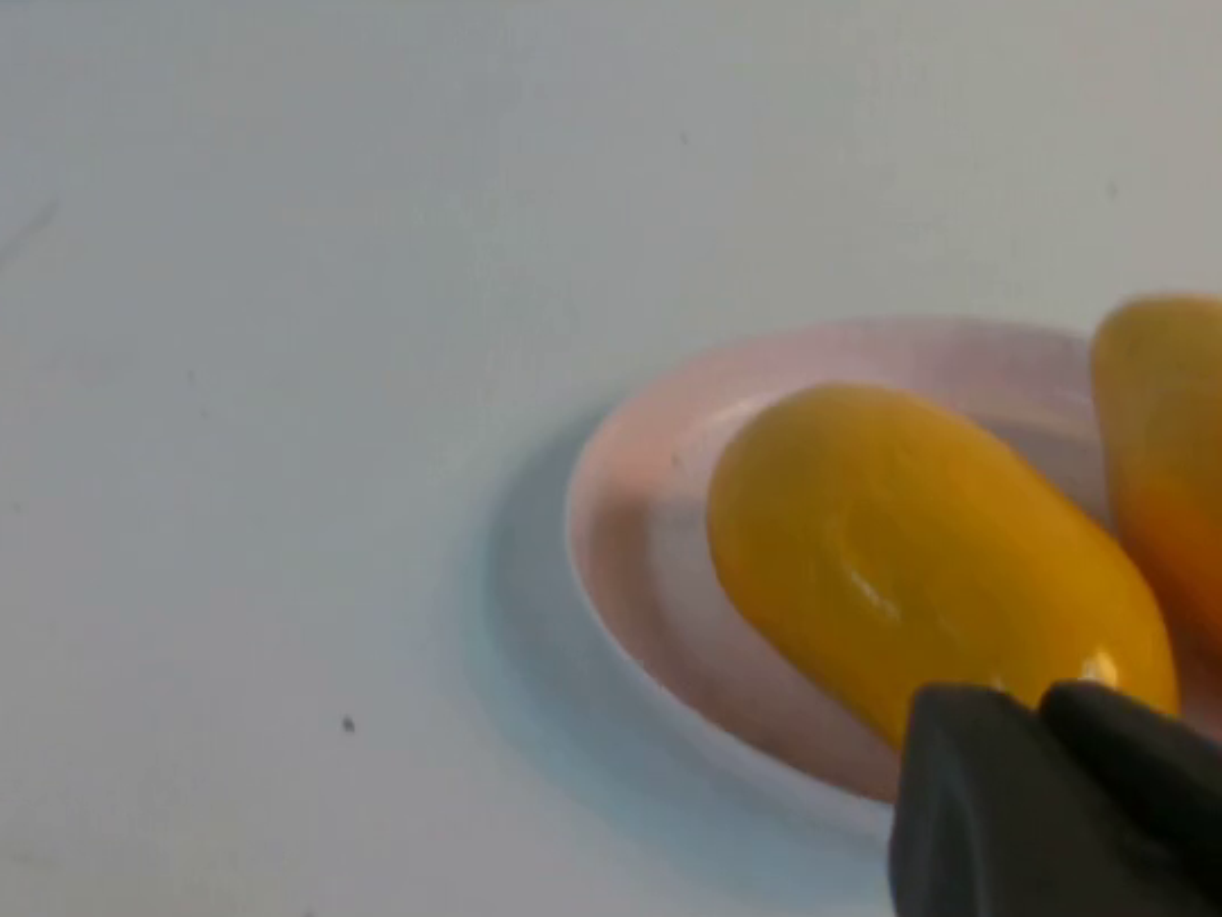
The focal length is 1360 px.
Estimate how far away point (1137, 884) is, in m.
0.083
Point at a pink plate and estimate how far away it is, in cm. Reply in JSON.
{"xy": [757, 717], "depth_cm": 29.2}
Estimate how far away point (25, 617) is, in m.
0.330
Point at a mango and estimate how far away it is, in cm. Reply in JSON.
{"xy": [888, 545], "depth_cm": 25.5}
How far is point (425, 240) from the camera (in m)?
0.477
